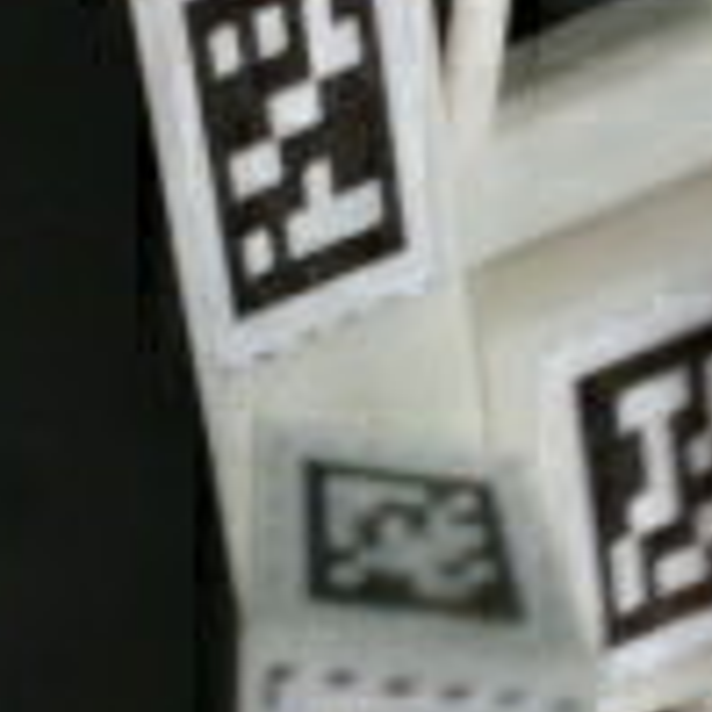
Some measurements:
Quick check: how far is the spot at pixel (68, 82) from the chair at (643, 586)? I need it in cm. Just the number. 12.9
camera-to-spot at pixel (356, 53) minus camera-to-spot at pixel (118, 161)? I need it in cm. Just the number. -9.6
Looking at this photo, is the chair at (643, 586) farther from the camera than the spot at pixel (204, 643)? Nope
